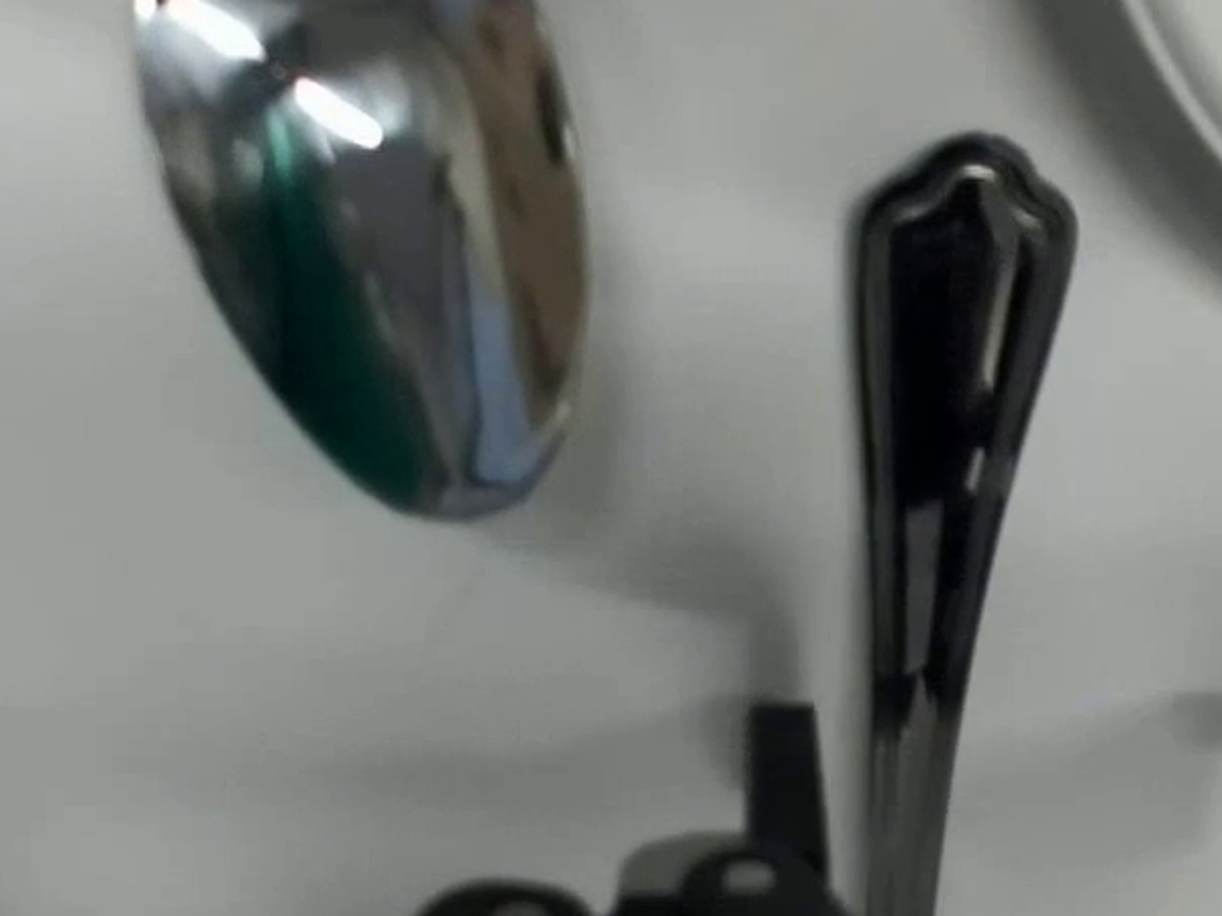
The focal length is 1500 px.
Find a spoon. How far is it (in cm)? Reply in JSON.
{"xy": [372, 196], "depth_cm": 12.4}
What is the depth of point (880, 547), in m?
0.169
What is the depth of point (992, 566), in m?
0.171
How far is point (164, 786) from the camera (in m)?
0.173
